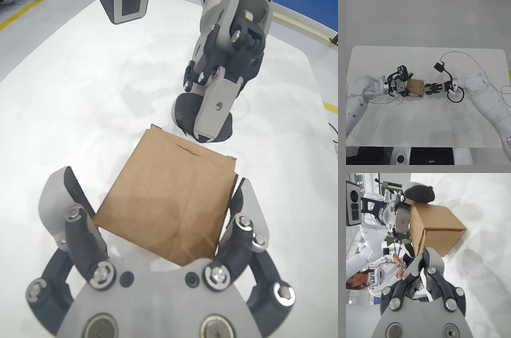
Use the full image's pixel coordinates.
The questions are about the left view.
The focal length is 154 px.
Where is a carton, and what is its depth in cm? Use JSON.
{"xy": [171, 204], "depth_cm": 10.3}
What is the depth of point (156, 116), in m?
0.233
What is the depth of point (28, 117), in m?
0.200
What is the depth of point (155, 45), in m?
0.301
